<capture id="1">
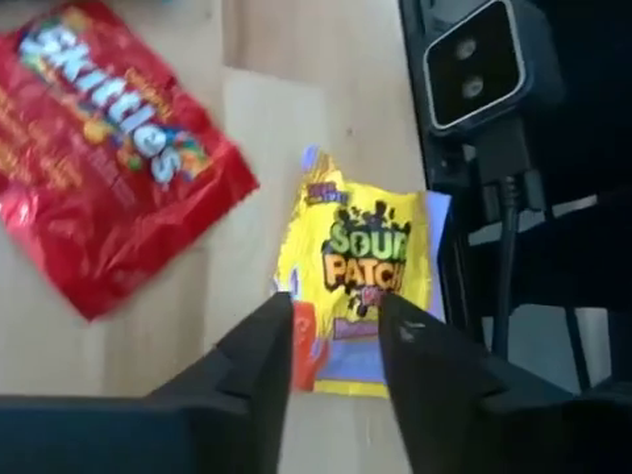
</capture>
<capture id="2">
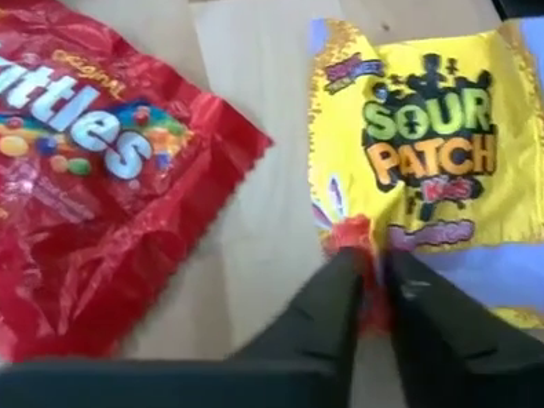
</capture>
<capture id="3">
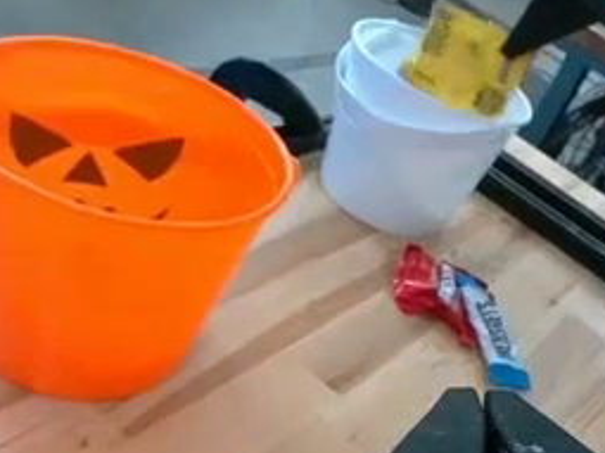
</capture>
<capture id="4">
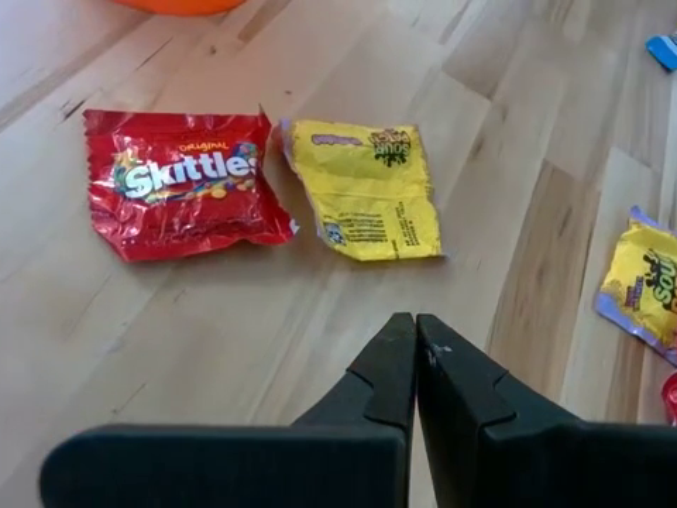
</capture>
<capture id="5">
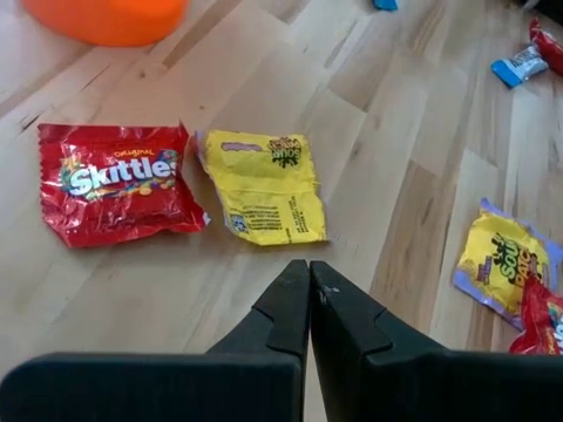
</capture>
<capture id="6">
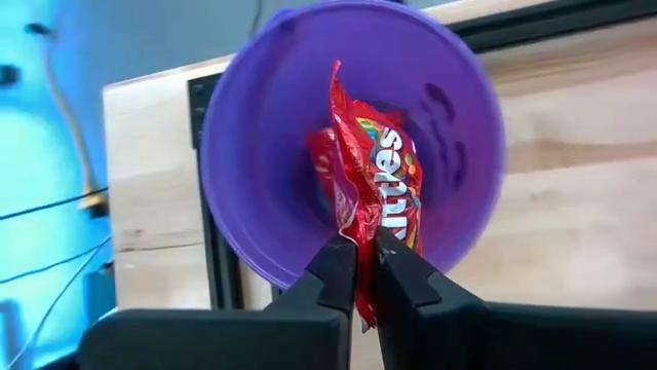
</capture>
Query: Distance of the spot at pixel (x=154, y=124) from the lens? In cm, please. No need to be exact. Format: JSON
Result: {"value_cm": 32}
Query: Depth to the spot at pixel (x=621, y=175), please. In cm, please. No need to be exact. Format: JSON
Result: {"value_cm": 23}
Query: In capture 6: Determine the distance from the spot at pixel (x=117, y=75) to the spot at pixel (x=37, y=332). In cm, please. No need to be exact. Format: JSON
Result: {"value_cm": 102}
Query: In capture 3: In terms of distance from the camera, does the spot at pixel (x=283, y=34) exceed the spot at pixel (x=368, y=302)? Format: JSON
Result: {"value": true}
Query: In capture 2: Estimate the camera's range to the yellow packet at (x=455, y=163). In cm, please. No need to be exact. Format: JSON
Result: {"value_cm": 9}
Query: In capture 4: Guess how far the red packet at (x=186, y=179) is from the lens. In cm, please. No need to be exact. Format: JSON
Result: {"value_cm": 19}
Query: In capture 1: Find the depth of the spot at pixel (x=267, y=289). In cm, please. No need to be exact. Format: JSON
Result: {"value_cm": 15}
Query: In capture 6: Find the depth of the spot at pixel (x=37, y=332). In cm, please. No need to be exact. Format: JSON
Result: {"value_cm": 122}
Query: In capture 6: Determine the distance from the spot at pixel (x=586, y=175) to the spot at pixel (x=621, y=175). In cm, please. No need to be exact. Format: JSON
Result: {"value_cm": 2}
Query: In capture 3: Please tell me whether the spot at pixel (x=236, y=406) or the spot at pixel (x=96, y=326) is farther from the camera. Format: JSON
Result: {"value": "spot at pixel (x=236, y=406)"}
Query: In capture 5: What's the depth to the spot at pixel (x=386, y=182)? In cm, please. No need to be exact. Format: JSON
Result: {"value_cm": 27}
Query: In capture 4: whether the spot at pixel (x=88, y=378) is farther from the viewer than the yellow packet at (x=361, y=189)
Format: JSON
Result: {"value": false}
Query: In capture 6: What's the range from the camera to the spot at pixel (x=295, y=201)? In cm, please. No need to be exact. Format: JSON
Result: {"value_cm": 23}
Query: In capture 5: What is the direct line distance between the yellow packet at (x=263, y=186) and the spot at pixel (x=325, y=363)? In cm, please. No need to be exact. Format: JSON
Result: {"value_cm": 15}
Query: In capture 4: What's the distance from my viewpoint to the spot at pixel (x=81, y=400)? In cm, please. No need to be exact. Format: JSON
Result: {"value_cm": 16}
